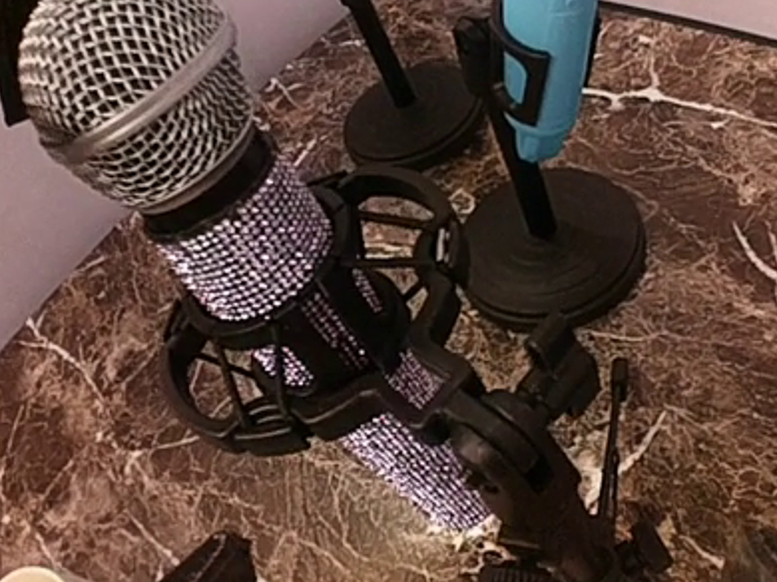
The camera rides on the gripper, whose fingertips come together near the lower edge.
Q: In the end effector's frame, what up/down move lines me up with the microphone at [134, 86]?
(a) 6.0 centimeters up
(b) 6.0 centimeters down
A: a
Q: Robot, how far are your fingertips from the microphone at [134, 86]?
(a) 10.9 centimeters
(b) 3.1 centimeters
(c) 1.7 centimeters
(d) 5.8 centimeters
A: a
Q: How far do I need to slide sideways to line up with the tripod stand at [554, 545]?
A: 1.4 centimeters to the right
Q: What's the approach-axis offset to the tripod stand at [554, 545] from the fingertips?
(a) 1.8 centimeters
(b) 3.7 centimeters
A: b
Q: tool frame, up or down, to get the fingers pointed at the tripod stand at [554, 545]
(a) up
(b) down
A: b
